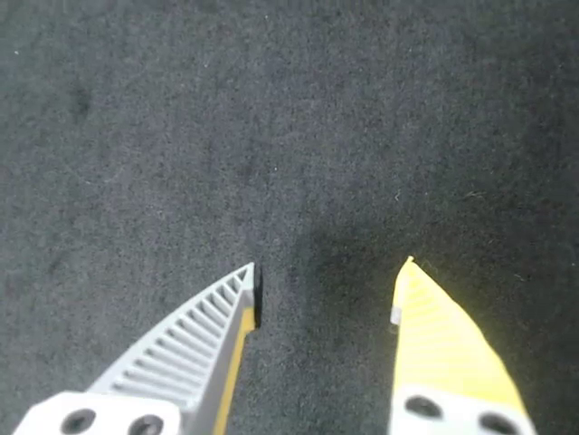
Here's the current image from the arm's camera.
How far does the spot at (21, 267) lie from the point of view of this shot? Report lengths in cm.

Approx. 16.0 cm.

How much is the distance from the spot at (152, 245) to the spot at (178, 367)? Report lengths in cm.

Approx. 7.7 cm.

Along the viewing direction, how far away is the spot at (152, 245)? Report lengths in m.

Approx. 0.155 m.

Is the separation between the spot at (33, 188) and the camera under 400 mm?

Yep.

